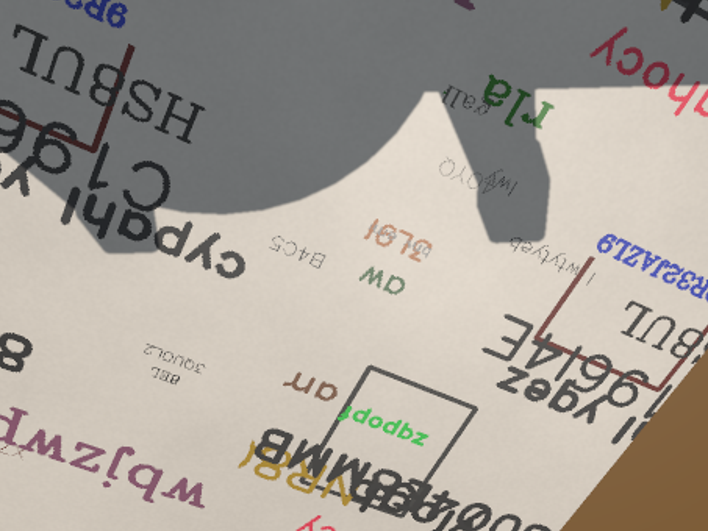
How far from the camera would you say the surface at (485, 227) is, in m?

0.128 m.

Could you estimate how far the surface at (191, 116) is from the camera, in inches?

4.7 in.

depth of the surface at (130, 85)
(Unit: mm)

117 mm.

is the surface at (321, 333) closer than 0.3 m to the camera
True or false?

True.

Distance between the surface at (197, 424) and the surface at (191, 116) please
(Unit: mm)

55 mm.

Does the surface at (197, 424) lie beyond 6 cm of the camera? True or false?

True.

